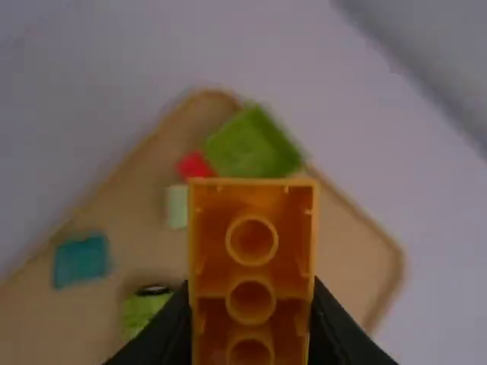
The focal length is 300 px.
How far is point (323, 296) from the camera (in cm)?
7.7
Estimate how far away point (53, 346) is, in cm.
21.5
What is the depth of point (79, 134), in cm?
23.7
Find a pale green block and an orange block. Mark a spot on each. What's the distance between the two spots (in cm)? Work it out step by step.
Pale green block: pixel (178, 192), depth ≈ 22.9 cm
Orange block: pixel (253, 226), depth ≈ 7.4 cm
Difference across the image ≈ 5.6 cm
Depth difference = 22.9 - 7.4 = 15.5 cm
Distance = √(difference across the image² + depth difference²) = √(5.6² + 15.5²) = 16.5 cm
